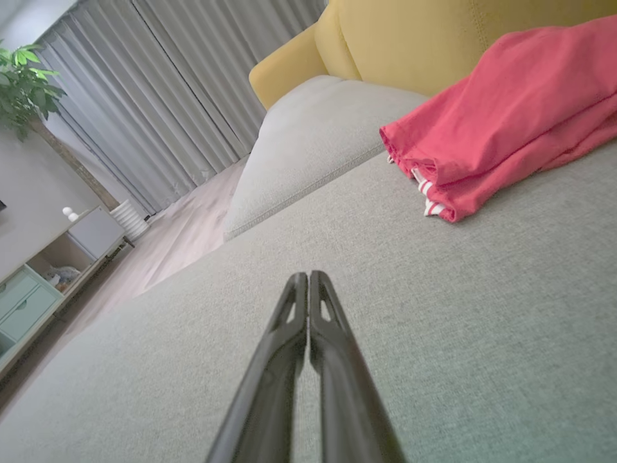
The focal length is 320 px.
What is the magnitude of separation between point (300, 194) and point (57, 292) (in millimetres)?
2263

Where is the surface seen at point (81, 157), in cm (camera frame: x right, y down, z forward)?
(-243.7, -79.0, 339.9)

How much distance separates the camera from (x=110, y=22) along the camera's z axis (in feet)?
10.304

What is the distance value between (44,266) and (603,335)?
10.479 feet

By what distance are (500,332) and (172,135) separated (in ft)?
13.085

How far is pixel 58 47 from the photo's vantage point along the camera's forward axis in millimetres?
3188

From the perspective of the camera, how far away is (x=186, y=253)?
192.9cm

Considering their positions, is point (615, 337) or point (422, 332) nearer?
point (615, 337)

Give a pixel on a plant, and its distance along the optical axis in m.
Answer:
[12, 87], 2.543 m

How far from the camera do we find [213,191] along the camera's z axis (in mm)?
3051

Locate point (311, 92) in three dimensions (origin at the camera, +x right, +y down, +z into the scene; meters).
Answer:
(0.014, -0.702, 1.670)

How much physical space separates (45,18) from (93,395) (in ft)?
13.241

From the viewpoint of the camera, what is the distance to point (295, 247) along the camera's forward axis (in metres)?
0.328

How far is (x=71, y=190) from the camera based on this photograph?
10.007 ft

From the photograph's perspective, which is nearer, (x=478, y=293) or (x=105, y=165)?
(x=478, y=293)

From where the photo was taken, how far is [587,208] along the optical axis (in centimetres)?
18.9

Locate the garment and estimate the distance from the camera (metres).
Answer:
(536, 109), 0.230 metres

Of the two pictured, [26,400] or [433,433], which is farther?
[26,400]

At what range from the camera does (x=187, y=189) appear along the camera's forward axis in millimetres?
3888
